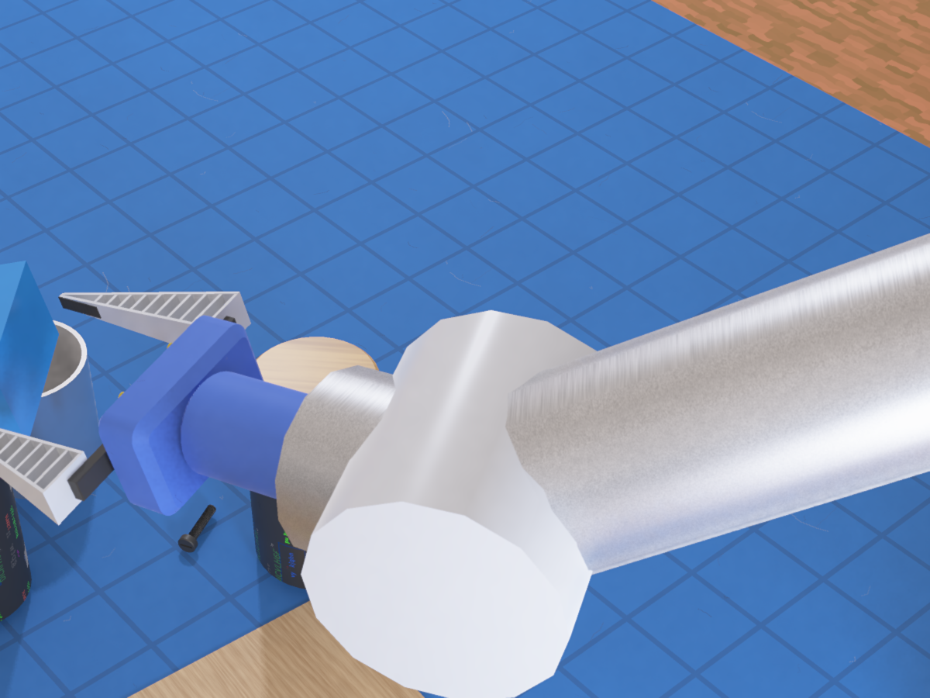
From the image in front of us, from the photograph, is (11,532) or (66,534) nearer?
(11,532)

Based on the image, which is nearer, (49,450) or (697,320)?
(697,320)

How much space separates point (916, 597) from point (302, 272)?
485 mm

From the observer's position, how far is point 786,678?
1.03m

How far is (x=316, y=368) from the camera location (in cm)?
102.8

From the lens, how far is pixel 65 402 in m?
1.11

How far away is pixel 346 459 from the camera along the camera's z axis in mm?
725

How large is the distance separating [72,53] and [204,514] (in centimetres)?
56.8

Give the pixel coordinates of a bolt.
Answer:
(191, 538)

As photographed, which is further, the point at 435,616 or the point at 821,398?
the point at 435,616

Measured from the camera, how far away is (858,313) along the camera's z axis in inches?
25.47

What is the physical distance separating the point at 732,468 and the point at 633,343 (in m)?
0.07

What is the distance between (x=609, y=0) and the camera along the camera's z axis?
1.61 metres

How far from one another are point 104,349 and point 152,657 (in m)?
0.28

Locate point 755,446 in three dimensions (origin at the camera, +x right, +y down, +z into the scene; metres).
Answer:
(0.103, 0.034, 0.658)

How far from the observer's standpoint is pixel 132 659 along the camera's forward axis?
1044 millimetres

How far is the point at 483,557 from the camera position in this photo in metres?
0.67

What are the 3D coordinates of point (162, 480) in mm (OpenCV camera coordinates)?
(-129, 56, 793)
